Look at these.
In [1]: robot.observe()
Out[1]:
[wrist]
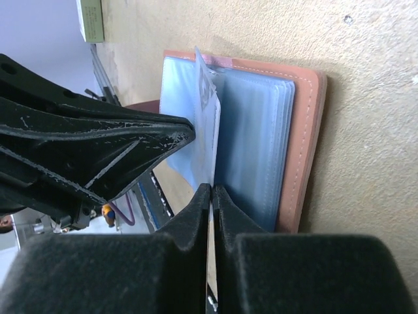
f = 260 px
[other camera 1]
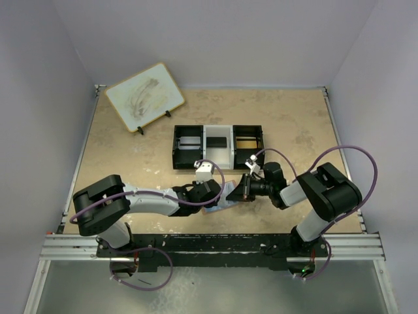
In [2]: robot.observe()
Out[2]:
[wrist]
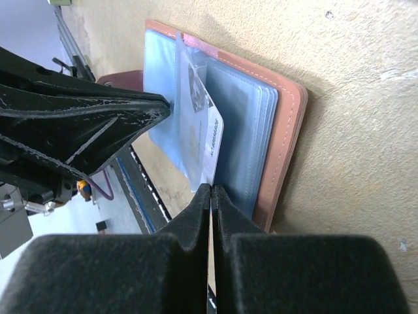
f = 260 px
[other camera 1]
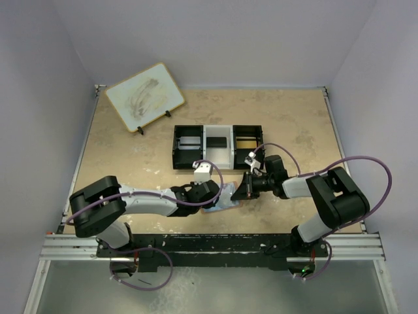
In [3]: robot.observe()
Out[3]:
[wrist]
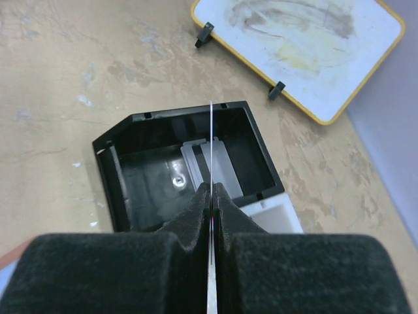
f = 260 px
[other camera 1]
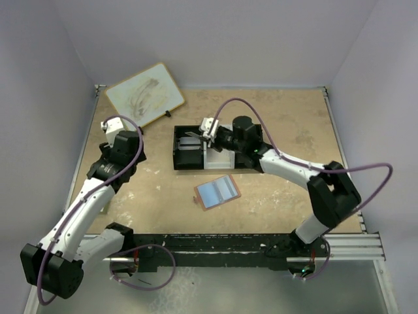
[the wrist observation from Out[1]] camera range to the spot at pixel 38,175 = 0.147 m
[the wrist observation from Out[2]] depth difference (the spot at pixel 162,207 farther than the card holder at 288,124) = 0.185 m
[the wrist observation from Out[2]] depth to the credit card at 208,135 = 0.132 m
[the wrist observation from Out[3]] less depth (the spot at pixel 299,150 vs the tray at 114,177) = the tray at 114,177
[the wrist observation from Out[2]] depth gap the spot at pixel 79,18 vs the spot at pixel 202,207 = 0.319 m
